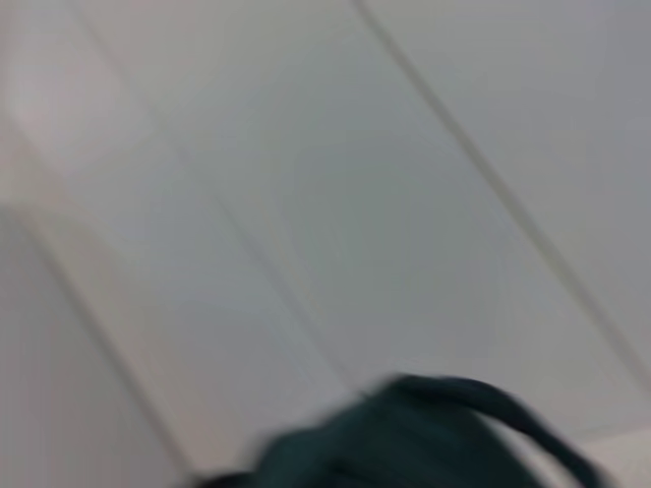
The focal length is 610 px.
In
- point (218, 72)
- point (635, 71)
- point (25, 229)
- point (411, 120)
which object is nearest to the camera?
point (635, 71)

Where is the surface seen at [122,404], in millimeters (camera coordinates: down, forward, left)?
(339, 1333, 451)

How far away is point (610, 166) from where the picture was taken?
46.1 centimetres

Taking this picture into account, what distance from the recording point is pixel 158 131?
837mm

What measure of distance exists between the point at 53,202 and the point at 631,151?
107.2cm

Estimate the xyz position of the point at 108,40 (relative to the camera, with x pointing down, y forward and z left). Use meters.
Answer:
(-0.277, 0.834, 0.300)

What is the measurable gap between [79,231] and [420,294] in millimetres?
789

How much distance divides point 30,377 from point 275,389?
651 mm

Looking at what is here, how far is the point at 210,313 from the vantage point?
943mm

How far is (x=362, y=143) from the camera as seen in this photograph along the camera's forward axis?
1.965 feet

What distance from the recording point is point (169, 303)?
102.6 cm

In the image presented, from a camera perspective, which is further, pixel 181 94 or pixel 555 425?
pixel 181 94

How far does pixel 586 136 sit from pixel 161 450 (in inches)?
45.29

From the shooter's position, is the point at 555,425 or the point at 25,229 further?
the point at 25,229

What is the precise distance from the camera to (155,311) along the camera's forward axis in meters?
1.081

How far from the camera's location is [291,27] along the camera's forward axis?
60.0 centimetres

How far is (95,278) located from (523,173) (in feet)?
3.108

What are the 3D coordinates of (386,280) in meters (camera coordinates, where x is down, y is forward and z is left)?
(0.036, 0.655, -0.057)

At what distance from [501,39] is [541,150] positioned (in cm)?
9.2

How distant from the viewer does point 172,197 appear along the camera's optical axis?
88.2 cm

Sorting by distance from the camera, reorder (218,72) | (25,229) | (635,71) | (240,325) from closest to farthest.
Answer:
(635,71), (218,72), (240,325), (25,229)

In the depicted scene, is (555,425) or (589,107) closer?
(589,107)

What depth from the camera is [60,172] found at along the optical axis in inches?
44.18
